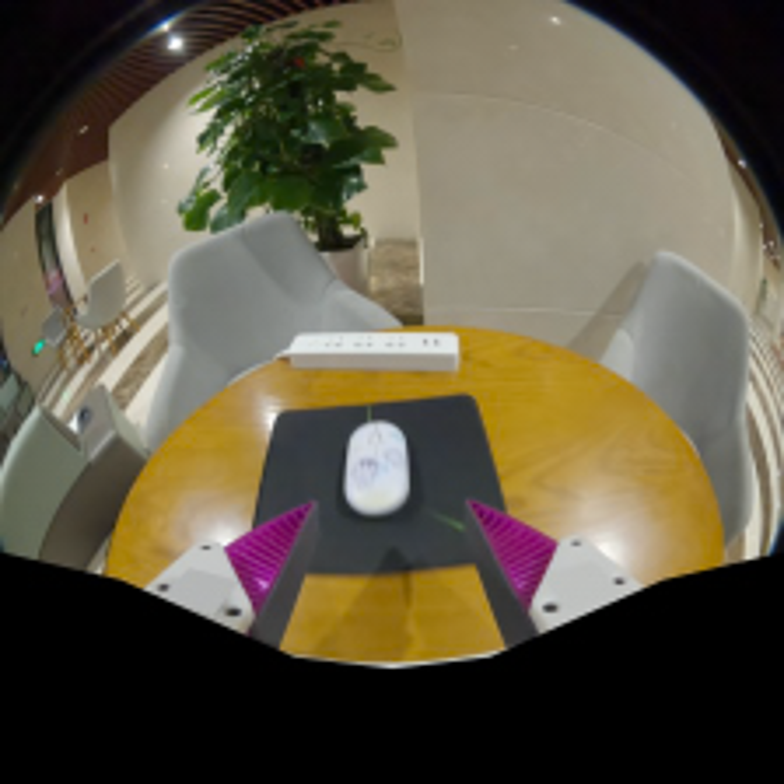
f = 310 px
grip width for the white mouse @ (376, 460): 55 millimeters.
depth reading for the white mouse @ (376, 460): 281 millimeters.
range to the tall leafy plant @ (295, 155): 951 millimeters.
